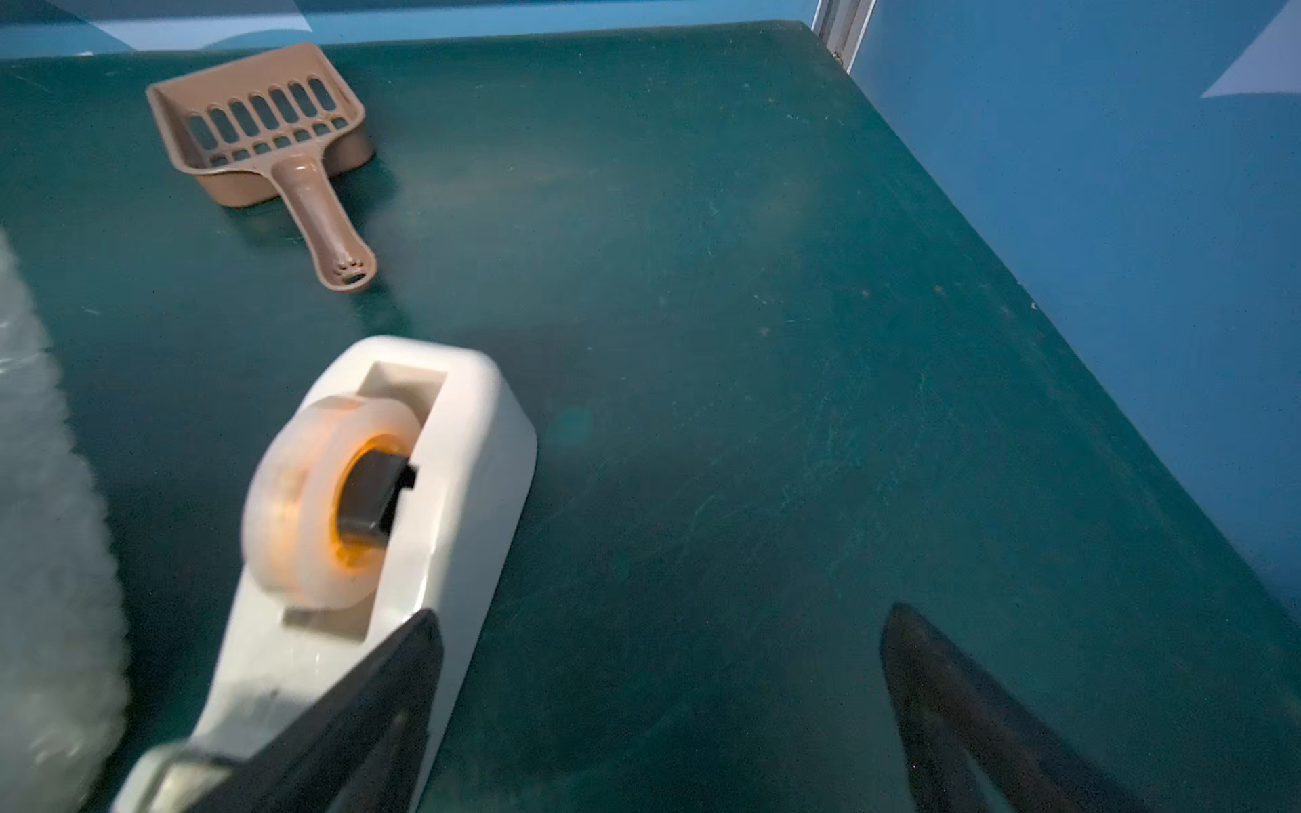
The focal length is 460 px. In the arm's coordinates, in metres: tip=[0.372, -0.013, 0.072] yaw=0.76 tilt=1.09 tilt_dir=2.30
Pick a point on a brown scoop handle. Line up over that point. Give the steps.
Brown scoop handle: at (341, 252)
Going straight down, the gripper lands at: (640, 683)
Gap right in the image ≈ -0.140 m
Gap up in the image ≈ 0.152 m
Image right, in the arm's axes = (cos(yaw), sin(yaw)) = (cos(0.76), sin(0.76)) = (0.725, 0.689)
Image up, in the arm's axes = (-sin(yaw), cos(yaw)) = (-0.689, 0.725)
Move = gap right × image right + gap up × image up = -0.140 × (0.725, 0.689) + 0.152 × (-0.689, 0.725) = (-0.206, 0.014) m
Target = tip + move = (0.372, -0.013) + (-0.206, 0.014) = (0.166, 0.001) m
Distance to move = √((-0.206)² + 0.014²) = 0.206 m
Lined up before moving (within 0.02 m)? 0.206 ≥ 0.02, so no
